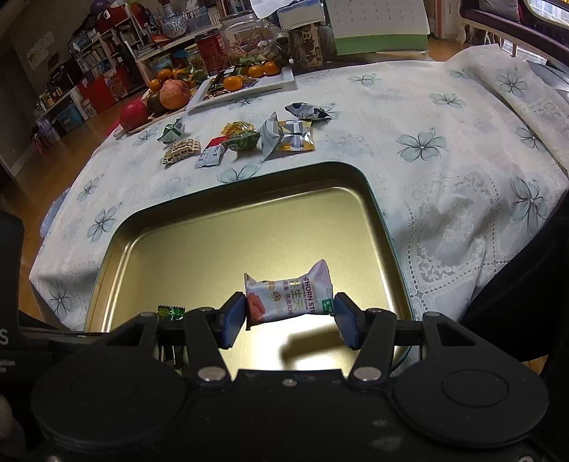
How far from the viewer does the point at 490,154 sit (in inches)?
10.72

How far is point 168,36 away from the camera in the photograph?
6.166 feet

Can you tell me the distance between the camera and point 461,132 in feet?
1.05

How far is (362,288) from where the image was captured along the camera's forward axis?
215 millimetres

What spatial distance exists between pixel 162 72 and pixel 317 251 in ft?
2.50

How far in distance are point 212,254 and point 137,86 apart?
9.572 feet

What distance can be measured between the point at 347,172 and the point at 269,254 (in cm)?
11.6

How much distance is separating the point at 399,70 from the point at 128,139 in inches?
26.68

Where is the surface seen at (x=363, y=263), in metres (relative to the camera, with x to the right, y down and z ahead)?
(0.063, 0.027, 0.229)

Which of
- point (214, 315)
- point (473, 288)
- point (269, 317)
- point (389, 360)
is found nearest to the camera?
point (389, 360)

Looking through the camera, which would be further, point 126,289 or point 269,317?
point 126,289

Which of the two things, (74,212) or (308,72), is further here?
(308,72)

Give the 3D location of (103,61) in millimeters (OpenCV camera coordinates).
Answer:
(-2178, -1985, 1990)

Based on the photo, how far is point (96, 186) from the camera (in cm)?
45.1

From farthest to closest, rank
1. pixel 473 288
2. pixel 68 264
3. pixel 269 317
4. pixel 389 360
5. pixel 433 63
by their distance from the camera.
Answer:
pixel 433 63, pixel 68 264, pixel 473 288, pixel 269 317, pixel 389 360

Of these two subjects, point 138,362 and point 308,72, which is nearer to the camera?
point 138,362

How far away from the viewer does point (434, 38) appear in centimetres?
168.1

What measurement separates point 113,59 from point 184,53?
3.318ft

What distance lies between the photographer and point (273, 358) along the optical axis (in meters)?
0.20

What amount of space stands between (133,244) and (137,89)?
279.0 centimetres

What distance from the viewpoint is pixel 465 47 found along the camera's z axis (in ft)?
4.95

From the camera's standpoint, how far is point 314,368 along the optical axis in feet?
0.60

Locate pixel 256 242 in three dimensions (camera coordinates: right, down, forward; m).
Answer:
(-0.036, 0.010, 0.268)
